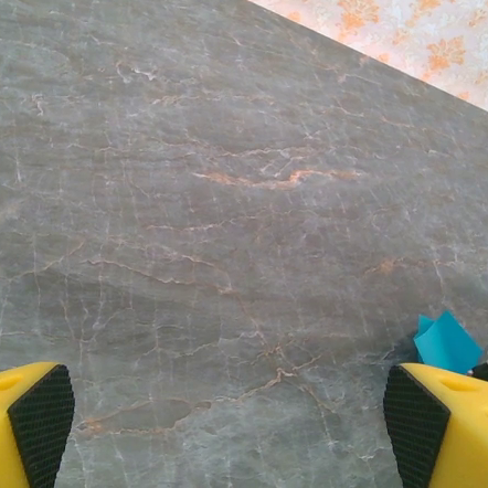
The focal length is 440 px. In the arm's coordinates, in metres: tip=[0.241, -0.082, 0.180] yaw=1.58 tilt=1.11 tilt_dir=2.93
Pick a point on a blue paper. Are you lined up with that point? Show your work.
Blue paper: at (445, 345)
Going straight down, the gripper lands at: (101, 469)
Gap right in the image: about 0.248 m
Gap up in the image: about 0.092 m
Image right, in the arm's axes = (cos(yaw), sin(yaw)) = (cos(1.58), sin(1.58)) = (-0.009, 1.000)
Image up, in the arm's axes = (-sin(yaw), cos(yaw)) = (-1.000, -0.009)
Move = gap right * image right + gap up * image up = 0.248 * (-0.009, 1.000) + 0.092 * (-1.000, -0.009) = (-0.094, 0.247) m
New position = tip + move = (0.241, -0.082) + (-0.094, 0.247) = (0.147, 0.165) m
Length of the move = sqrt((-0.094)^2 + 0.247^2) = 0.264 m
Lined up (within 0.02 m)? 0.264 >= 0.02, so no
